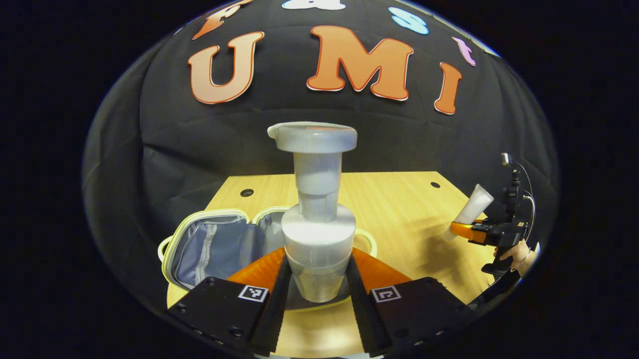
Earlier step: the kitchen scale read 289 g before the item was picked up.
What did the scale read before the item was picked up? The scale read 289 g.
At what distance from the camera does the suitcase at pixel (214, 247) appear? The suitcase at pixel (214, 247) sits about 32.3 cm away.
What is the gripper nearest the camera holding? It is holding a white pump bottle.
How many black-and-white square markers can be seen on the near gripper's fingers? There are two square markers.
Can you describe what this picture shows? A wide-angle view shows a gripper with a white pump bottle above a wooden table with an open case on it, another gripper at the right, and colourful letters on a black cloth behind.
